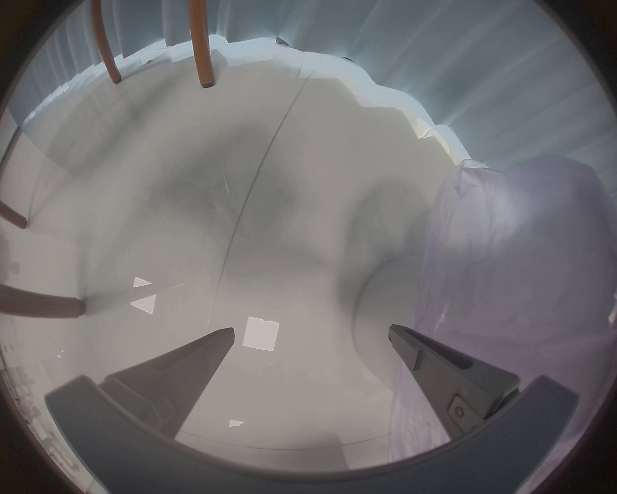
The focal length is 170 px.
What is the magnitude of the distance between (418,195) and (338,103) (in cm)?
24.0

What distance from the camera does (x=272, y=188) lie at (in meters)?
0.195

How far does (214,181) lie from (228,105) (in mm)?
147

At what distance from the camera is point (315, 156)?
220mm

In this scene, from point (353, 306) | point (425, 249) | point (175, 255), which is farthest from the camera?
point (425, 249)

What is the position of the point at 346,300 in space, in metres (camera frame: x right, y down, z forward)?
(0.048, 0.067, 0.202)

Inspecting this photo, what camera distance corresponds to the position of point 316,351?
182mm

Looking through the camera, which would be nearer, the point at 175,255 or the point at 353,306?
the point at 175,255

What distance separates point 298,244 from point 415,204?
0.240 m

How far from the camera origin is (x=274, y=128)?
21.0cm

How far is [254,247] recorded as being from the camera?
0.180 metres

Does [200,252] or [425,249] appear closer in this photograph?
[200,252]

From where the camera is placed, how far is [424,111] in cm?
32.6

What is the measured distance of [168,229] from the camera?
0.155 meters

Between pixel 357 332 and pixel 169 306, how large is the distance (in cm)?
23.0

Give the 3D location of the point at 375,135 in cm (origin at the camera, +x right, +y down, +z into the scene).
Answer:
(12.8, -21.6, 27.2)

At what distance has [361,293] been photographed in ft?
0.689

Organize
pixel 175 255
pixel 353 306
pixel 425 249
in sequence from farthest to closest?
pixel 425 249
pixel 353 306
pixel 175 255

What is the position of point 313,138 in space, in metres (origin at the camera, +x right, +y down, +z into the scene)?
(0.007, -0.165, 0.226)

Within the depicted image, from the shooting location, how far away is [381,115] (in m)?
0.297

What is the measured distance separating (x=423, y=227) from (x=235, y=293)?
12.79 inches

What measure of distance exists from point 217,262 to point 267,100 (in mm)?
267
